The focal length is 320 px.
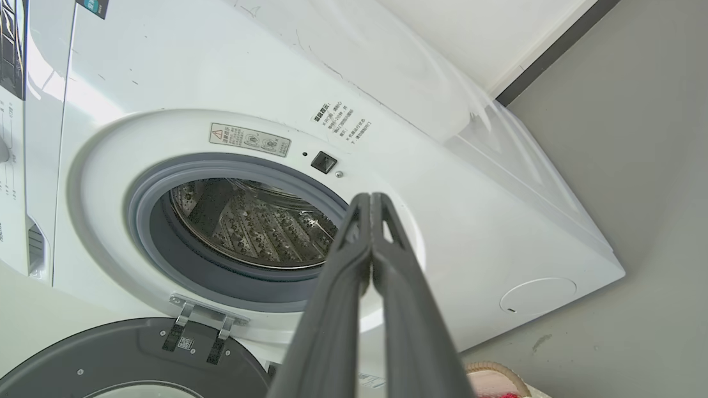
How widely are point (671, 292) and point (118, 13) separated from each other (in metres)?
0.701

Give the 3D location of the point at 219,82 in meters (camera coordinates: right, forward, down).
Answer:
(-0.117, 0.274, -0.103)

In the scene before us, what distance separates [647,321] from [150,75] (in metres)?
0.668

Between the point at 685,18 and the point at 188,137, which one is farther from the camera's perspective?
the point at 685,18

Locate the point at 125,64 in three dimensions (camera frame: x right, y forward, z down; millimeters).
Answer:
(-198, 270, -117)

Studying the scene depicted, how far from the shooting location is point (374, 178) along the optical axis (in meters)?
0.352

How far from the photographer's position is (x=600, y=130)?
59.7cm

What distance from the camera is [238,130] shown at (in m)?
0.330

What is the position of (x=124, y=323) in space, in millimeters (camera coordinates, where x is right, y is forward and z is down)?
(-368, 517, 200)

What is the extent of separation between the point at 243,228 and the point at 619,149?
0.813 m

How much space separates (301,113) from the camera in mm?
289

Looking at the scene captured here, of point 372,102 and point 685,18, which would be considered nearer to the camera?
point 372,102

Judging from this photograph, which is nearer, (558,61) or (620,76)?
(620,76)

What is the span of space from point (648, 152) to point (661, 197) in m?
0.090

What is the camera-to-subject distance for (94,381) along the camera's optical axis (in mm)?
469

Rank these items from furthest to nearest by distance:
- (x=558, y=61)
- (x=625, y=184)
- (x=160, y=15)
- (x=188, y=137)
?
(x=558, y=61) > (x=625, y=184) > (x=188, y=137) > (x=160, y=15)

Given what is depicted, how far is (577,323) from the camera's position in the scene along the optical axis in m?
0.496

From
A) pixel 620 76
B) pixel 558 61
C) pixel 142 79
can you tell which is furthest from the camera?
pixel 558 61

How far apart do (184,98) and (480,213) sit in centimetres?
33.2

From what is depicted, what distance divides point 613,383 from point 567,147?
1.464ft

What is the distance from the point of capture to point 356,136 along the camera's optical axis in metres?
0.303

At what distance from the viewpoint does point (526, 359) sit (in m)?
0.540

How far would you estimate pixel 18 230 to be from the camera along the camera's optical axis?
0.461 meters
